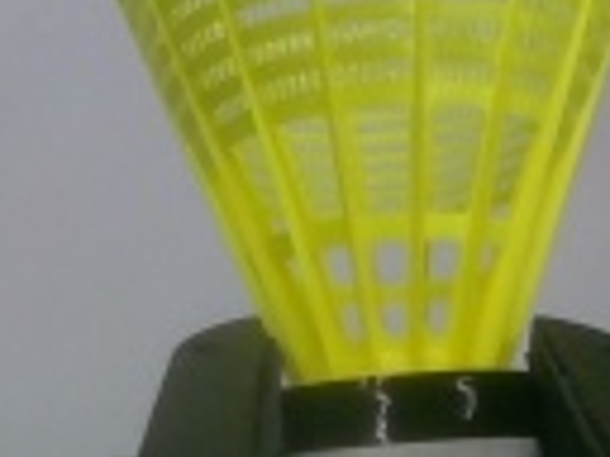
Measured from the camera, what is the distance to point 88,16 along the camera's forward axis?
415 mm

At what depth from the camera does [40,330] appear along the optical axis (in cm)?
34.6

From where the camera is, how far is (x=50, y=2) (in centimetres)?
41.5

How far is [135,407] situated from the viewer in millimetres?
339

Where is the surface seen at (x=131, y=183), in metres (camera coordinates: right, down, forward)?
(-0.063, -0.016, 0.381)

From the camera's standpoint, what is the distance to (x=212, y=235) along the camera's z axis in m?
0.376

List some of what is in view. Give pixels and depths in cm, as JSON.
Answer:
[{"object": "shuttlecock", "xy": [388, 59], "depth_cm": 8.1}]

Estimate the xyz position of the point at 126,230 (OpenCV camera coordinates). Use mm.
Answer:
(-64, 2, 371)

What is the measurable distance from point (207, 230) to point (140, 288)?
3.4 cm

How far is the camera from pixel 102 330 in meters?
0.350

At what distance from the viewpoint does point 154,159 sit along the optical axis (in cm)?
38.8

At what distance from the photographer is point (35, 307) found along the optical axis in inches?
13.80
